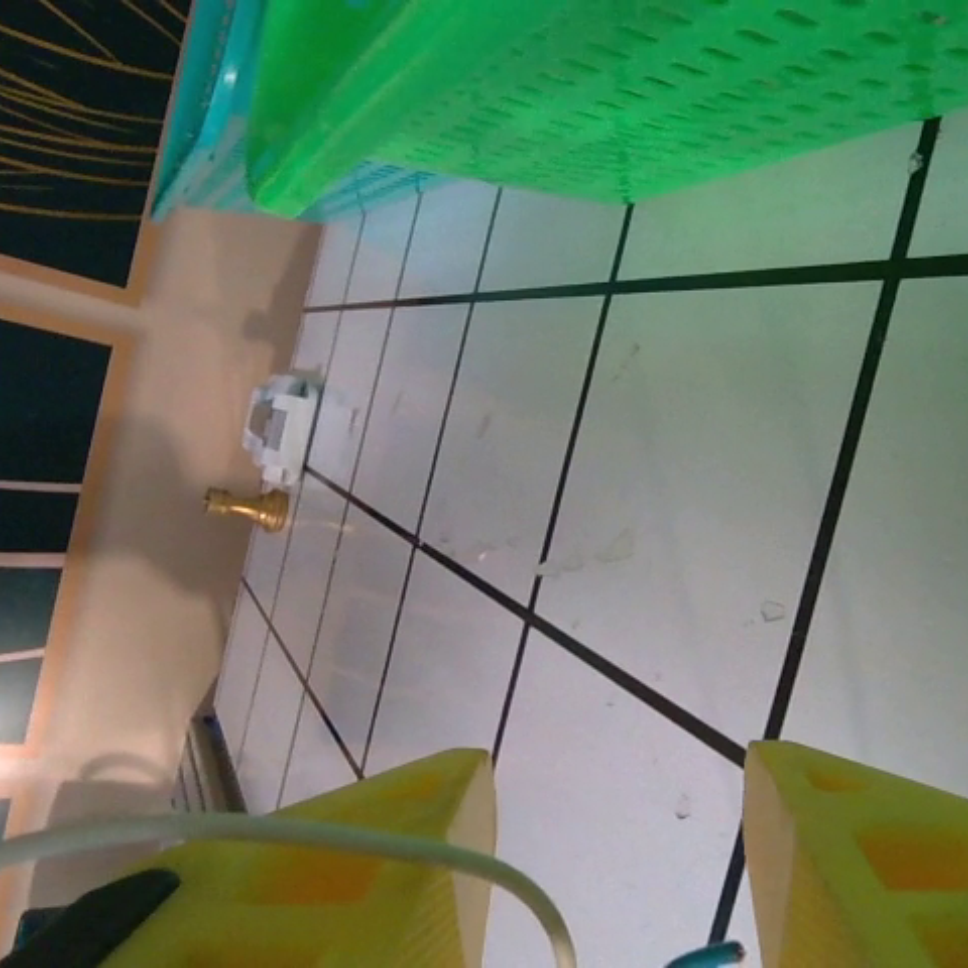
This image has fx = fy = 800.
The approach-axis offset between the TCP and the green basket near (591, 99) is 3.2in.
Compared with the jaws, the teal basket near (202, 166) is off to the left.
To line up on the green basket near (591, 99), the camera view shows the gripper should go up.
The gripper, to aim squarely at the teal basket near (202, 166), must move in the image up.
